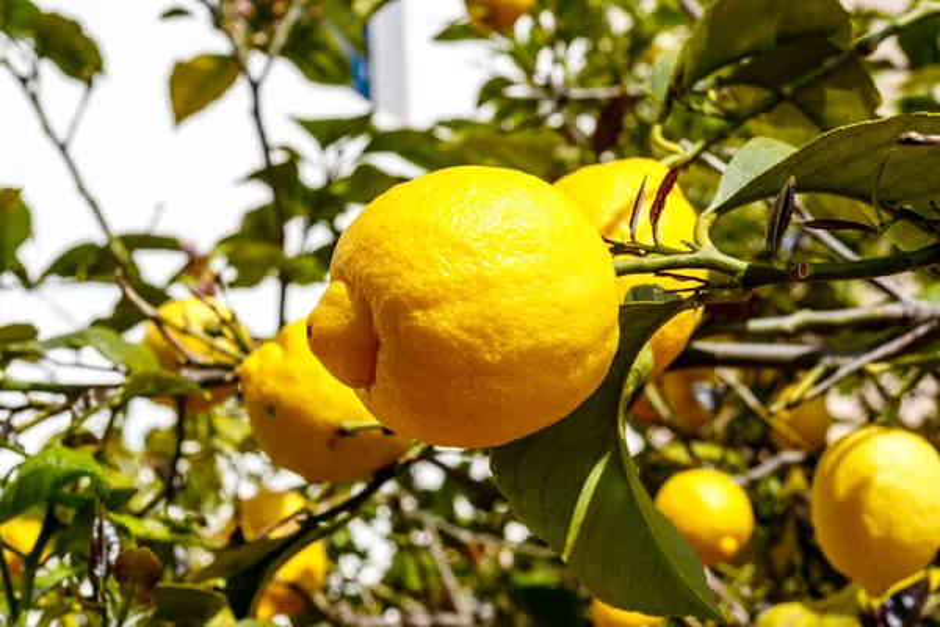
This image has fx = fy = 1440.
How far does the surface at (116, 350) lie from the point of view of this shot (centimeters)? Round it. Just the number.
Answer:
60
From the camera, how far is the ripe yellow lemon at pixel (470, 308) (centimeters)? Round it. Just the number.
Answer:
41
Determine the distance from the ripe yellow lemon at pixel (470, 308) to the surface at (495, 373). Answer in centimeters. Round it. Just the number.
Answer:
2
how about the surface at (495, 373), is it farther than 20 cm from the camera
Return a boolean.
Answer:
true
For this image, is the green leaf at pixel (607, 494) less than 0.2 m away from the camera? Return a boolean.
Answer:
false
